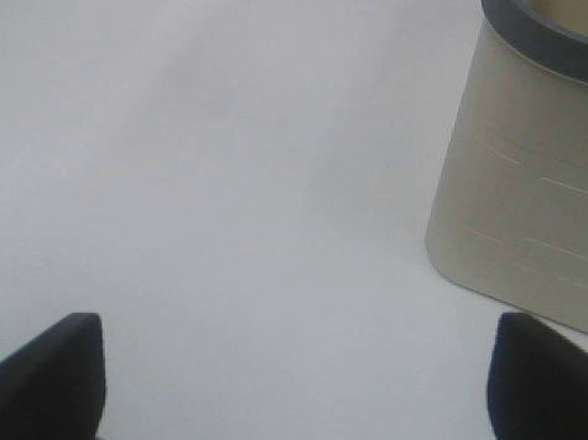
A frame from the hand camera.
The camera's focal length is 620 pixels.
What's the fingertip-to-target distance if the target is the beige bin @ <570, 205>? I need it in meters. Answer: 0.243m
